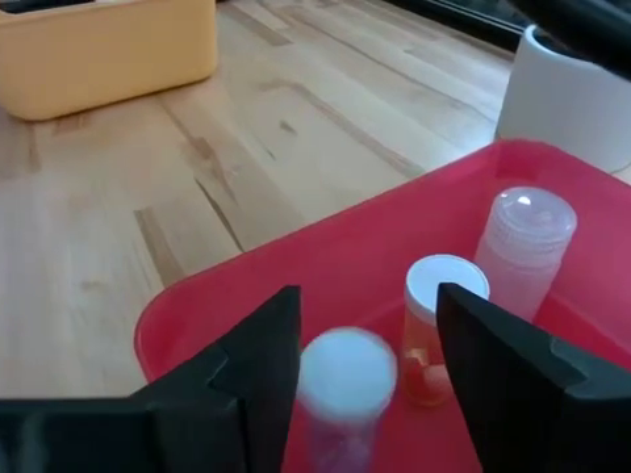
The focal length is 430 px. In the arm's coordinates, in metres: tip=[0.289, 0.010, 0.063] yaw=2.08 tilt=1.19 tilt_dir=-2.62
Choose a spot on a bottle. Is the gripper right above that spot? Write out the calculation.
Bottle: pixel (343, 381)
Where the gripper would land: (378, 341)
Offset right in the image ≈ -0.010 m
Offset up in the image ≈ -0.012 m
Image right, in the arm's axes = (cos(yaw), sin(yaw)) = (cos(2.08), sin(2.08)) = (-0.487, 0.873)
Image up, in the arm's axes = (-sin(yaw), cos(yaw)) = (-0.873, -0.487)
Move = offset right * image right + offset up * image up = -0.010 * (-0.487, 0.873) + (-0.012) * (-0.873, -0.487) = (0.015, -0.003) m
New position = tip + move = (0.289, 0.010) + (0.015, -0.003) = (0.304, 0.007) m
Length of the move = sqrt(0.015^2 + (-0.003)^2) = 0.015 m
Lined up (within 0.02 m)? 0.015 < 0.02, so yes
